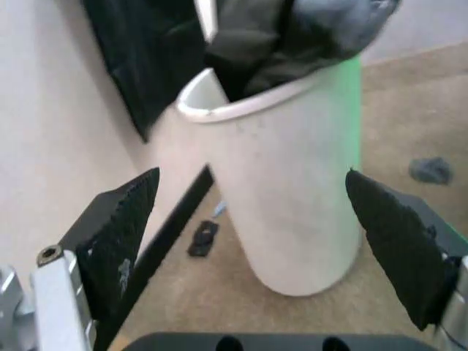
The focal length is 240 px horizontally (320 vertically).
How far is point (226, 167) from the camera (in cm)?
29.7
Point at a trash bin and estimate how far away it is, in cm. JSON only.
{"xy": [280, 146], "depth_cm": 26.2}
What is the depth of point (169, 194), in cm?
59.4
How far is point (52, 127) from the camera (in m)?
0.387
